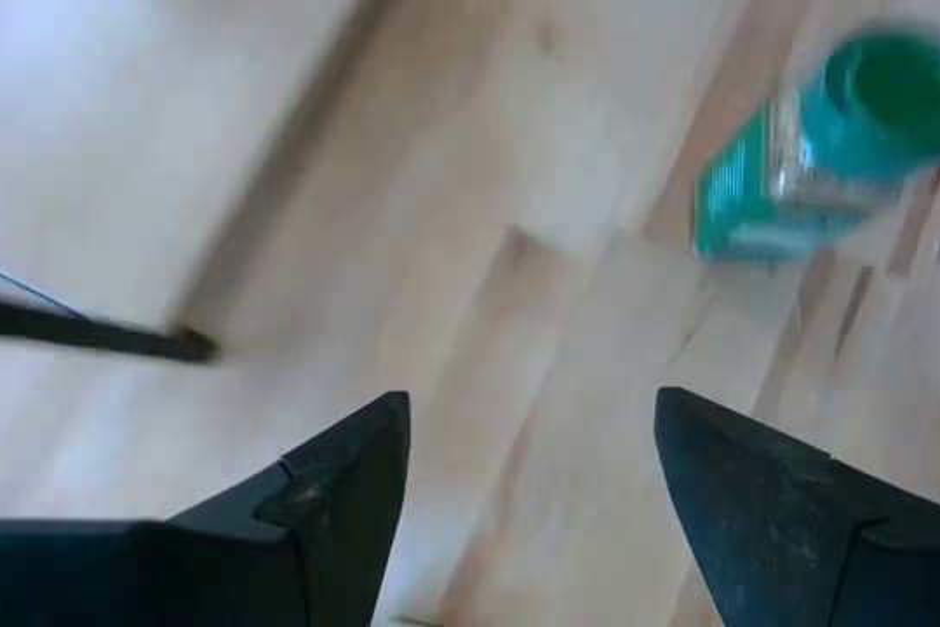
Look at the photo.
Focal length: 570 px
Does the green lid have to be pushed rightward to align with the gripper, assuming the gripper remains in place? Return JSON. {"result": false}
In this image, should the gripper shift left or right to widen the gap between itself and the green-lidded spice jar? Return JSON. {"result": "left"}
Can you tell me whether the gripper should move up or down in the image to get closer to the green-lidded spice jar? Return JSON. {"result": "up"}
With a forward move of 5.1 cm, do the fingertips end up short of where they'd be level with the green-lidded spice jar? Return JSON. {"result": true}
